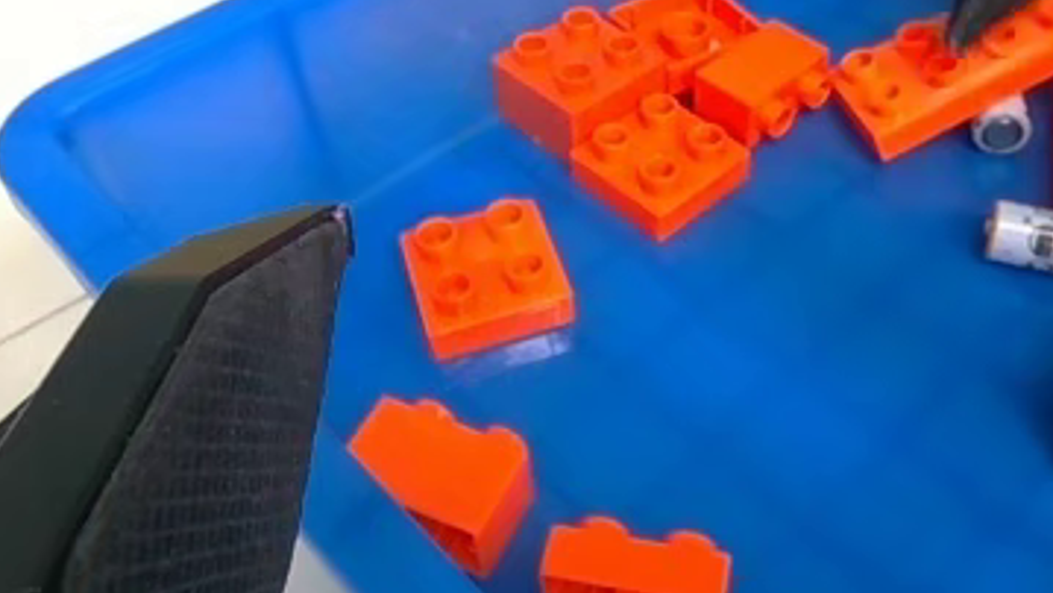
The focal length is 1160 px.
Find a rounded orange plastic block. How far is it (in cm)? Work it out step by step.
Location: (459, 477)
Opposite edges: (384, 396), (514, 527)
Apparent span = sqrt((514 - 384)**2 + (527 - 396)**2) = 185 px
Physical span ~ 3.4 cm
Distance = focal length * physical span / apparent span = 1160 * 3.4 / 185 = 21.3 cm
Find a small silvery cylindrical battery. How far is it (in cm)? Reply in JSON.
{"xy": [1033, 239], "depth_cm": 24.2}
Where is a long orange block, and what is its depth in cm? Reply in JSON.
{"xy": [910, 92], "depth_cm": 27.5}
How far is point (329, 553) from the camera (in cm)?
14.7
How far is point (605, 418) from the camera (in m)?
0.227
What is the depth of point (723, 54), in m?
0.286
